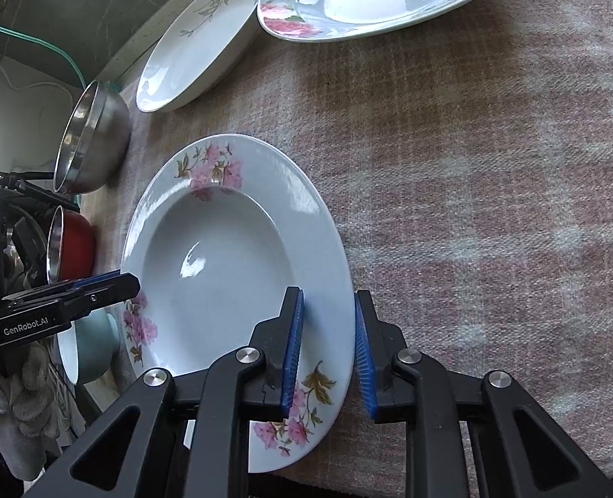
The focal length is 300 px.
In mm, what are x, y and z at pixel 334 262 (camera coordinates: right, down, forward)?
(11, 5, 118)

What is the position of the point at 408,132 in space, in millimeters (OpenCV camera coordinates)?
(51, -58, 137)

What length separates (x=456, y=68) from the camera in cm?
12.3

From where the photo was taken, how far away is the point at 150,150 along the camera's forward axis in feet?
0.868

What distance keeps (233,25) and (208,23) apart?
0.056m

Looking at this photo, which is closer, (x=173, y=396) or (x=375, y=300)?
(x=173, y=396)

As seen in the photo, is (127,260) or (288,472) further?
(127,260)

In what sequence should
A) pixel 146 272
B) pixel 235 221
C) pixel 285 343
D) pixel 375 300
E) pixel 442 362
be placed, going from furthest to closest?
pixel 146 272
pixel 235 221
pixel 375 300
pixel 442 362
pixel 285 343

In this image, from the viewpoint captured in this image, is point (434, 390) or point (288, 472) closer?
point (434, 390)

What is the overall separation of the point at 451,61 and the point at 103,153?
32.8 centimetres

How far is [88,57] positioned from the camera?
42.3 centimetres

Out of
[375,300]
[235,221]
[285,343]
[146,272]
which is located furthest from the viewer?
[146,272]

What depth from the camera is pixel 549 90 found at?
97 millimetres

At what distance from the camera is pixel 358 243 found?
0.145 metres

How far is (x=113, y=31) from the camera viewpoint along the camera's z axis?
37.6cm

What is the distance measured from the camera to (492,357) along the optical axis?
10.7 cm

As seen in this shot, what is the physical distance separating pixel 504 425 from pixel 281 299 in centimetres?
11.7

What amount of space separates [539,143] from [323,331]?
0.128 meters

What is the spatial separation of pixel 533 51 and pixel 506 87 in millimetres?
33

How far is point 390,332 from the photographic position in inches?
3.64

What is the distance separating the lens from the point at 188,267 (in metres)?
0.196

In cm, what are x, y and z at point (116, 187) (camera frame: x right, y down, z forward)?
(-23.0, -6.7, 30.5)
